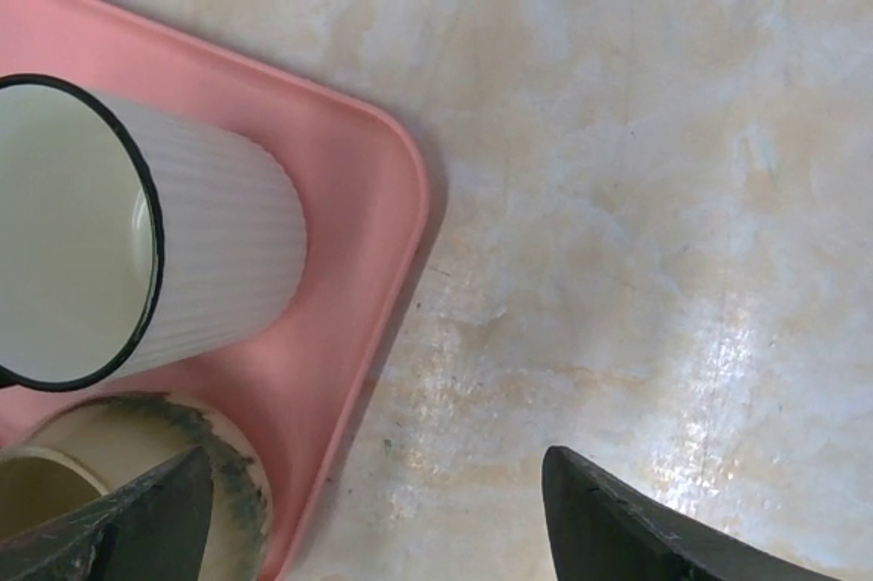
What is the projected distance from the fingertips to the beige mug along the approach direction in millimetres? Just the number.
44
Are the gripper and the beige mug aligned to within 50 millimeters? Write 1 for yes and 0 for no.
0
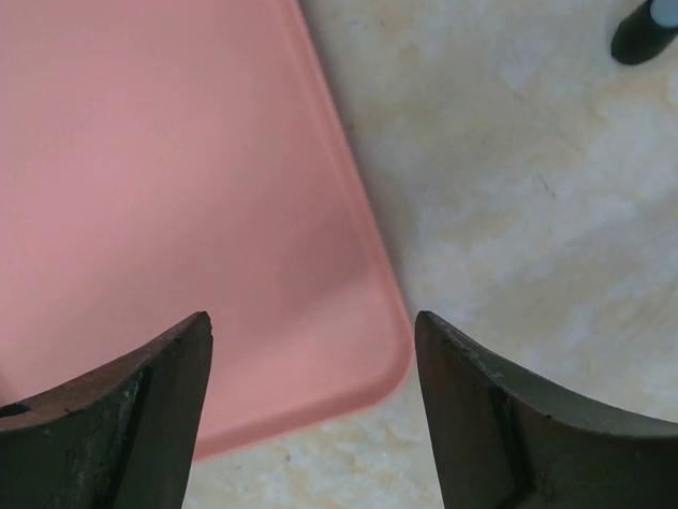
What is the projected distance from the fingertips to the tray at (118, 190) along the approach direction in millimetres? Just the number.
79
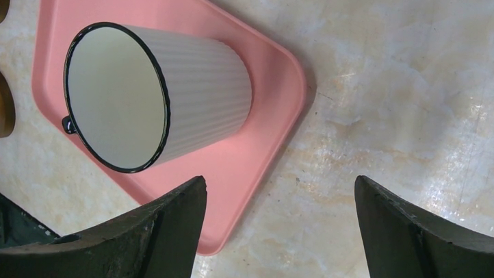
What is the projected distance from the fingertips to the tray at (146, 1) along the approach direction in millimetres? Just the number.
192
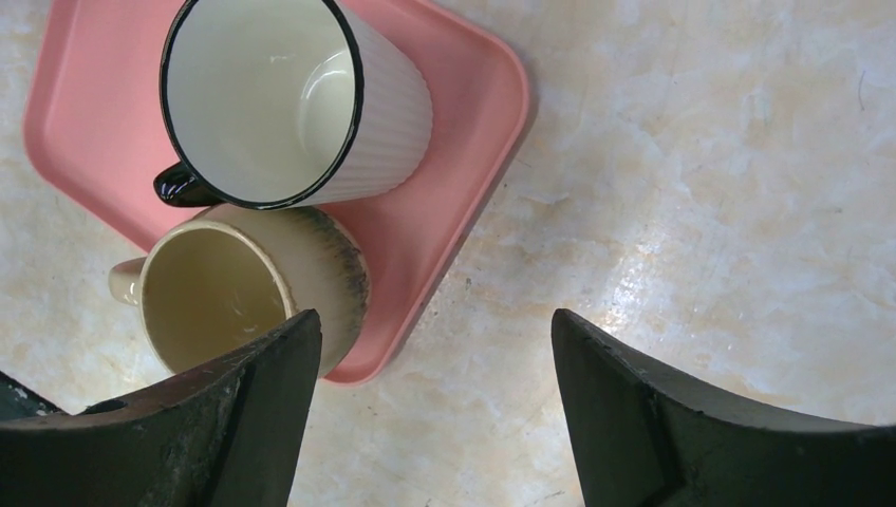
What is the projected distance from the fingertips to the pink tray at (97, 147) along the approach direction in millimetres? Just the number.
183
